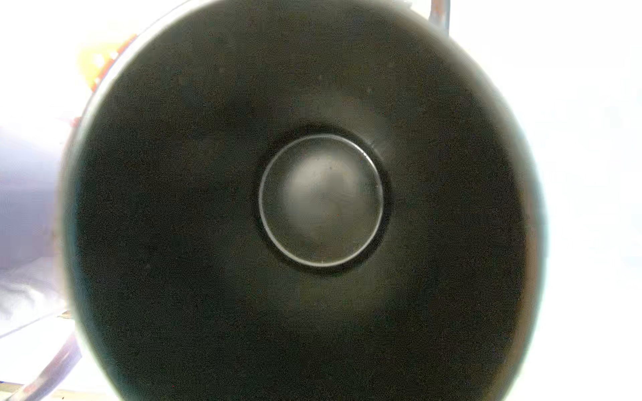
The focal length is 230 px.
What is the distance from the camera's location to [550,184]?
12.1 cm

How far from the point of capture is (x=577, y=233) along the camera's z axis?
0.396 feet

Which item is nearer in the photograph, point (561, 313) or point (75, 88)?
point (561, 313)

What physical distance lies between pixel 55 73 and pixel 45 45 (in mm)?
17

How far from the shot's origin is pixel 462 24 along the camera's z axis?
12.1 cm

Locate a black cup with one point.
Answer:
(313, 313)

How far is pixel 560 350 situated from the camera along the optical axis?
0.125 meters

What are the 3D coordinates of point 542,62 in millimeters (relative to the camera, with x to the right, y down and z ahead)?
(120, -64, 118)

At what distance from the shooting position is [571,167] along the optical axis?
119 mm

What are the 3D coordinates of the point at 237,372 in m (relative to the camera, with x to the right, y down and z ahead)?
(-0.022, 0.048, 0.064)

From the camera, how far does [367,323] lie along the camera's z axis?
81 mm

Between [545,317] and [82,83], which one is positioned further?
[82,83]

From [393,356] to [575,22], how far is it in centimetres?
17.5

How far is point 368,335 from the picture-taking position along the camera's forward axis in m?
0.077

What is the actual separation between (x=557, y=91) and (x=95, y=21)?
0.271 metres

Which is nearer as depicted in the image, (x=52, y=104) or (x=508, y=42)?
(x=508, y=42)

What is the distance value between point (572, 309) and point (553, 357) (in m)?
0.028

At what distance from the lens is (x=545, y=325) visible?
0.412 feet
